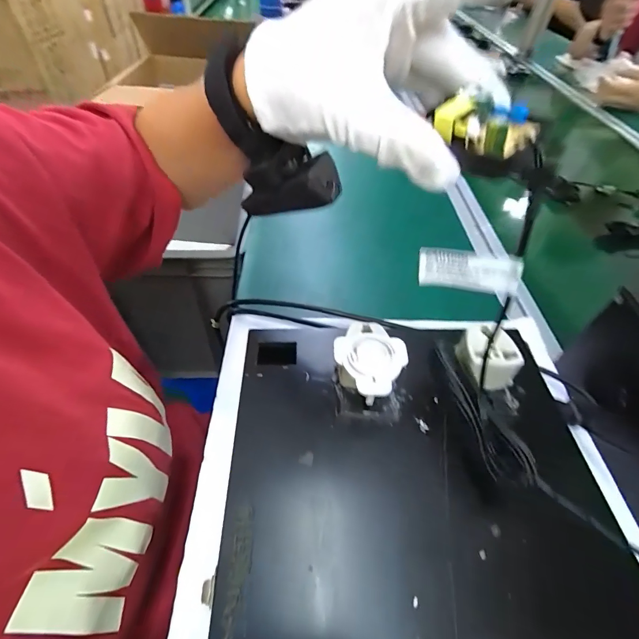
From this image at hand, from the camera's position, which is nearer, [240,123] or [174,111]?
[240,123]

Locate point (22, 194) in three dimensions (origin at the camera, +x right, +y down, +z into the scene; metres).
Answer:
(-0.169, -0.072, 0.207)

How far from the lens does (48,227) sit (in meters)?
0.224

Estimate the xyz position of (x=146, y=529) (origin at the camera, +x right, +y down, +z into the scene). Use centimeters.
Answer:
(-11.0, 13.4, 23.2)

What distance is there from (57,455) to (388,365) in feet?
0.614

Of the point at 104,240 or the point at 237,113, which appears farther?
the point at 104,240

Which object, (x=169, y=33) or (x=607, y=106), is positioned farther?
(x=169, y=33)

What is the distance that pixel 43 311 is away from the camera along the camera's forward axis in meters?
0.206

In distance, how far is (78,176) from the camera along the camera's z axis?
0.235m

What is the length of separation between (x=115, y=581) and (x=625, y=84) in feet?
4.216

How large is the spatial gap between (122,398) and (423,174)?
223mm

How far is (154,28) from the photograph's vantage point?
4.448ft

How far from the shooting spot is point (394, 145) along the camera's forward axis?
162 mm

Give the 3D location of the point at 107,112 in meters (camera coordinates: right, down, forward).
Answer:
(-0.160, -0.156, 0.274)

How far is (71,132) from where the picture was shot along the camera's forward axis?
0.792ft

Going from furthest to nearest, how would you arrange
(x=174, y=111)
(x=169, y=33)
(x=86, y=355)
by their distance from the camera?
(x=169, y=33), (x=174, y=111), (x=86, y=355)

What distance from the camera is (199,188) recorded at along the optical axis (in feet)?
0.973

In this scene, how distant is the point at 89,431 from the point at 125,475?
3.4 cm

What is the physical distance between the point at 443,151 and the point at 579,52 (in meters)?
1.314

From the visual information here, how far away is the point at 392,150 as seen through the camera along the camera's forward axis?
16.5 cm

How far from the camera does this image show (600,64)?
3.271 feet

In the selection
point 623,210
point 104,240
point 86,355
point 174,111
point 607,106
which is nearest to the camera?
point 86,355

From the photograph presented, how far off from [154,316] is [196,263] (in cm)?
18.7
